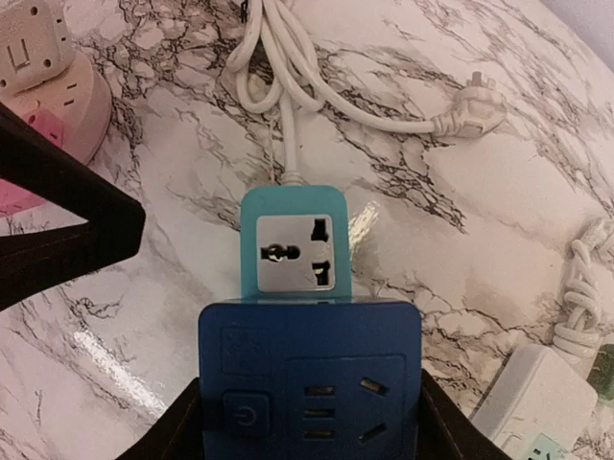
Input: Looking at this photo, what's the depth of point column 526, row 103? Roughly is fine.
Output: 21 cm.
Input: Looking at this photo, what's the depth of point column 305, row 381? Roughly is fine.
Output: 8 cm.
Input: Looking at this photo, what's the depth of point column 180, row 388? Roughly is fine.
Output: 16 cm.
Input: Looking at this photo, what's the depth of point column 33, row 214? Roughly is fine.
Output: 17 cm.
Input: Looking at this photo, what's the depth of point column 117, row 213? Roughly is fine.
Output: 8 cm.
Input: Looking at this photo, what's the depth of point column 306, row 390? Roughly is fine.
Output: 8 cm.
